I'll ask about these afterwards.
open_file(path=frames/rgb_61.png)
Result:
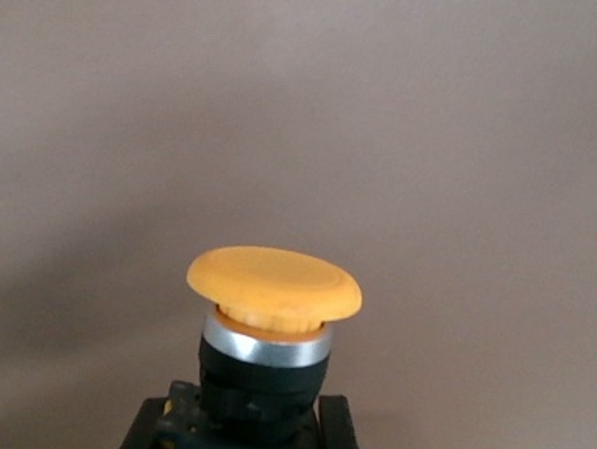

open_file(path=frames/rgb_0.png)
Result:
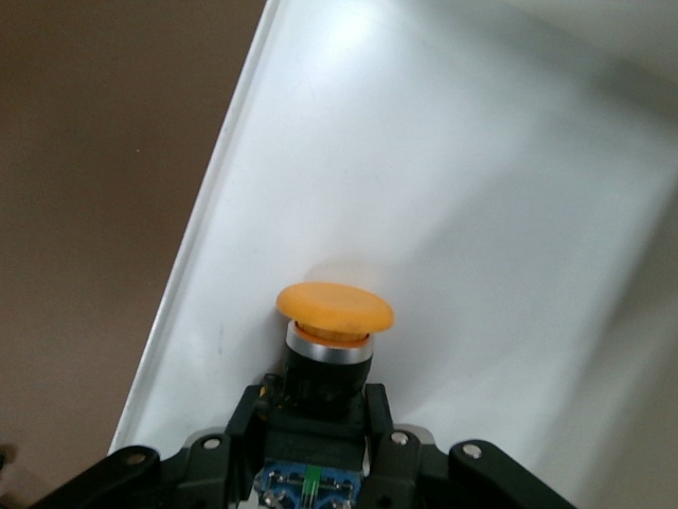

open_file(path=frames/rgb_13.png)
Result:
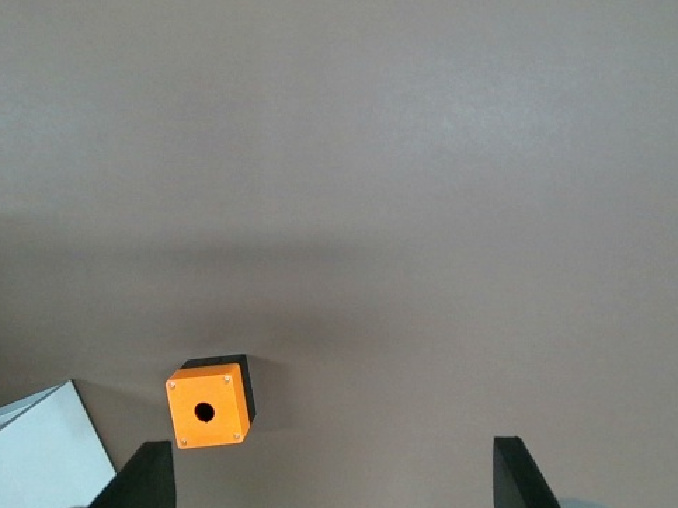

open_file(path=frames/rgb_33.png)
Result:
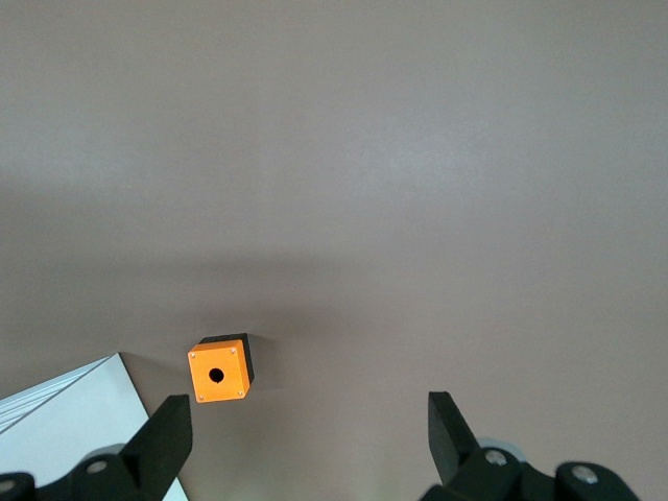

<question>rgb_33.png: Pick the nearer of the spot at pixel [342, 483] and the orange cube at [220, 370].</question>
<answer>Pretty sure it's the orange cube at [220, 370].</answer>
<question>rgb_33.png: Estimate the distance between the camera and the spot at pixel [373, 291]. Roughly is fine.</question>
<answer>The camera is 61 cm from the spot at pixel [373, 291].</answer>
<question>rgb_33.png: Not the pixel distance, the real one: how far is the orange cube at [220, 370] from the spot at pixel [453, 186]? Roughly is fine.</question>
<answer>Close to 43 cm.</answer>
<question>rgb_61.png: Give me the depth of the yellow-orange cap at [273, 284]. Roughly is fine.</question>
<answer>Around 13 cm.</answer>
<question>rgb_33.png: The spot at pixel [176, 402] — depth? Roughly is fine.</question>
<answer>The depth is 14 cm.</answer>
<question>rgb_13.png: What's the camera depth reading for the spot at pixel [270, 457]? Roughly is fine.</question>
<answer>65 cm, roughly.</answer>
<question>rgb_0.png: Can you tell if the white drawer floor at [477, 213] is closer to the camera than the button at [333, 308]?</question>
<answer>No.</answer>
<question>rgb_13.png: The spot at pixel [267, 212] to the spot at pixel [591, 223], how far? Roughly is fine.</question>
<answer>That's roughly 35 cm.</answer>
